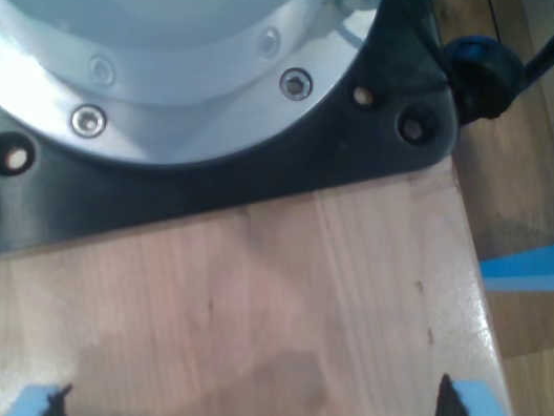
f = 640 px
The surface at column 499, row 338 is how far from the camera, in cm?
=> 99.6 cm or so.
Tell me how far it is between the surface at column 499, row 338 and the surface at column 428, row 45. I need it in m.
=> roughly 0.901 m
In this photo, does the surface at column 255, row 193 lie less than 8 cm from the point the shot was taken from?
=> no
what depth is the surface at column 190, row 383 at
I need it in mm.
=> Its depth is about 177 mm.
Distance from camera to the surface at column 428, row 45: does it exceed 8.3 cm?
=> yes
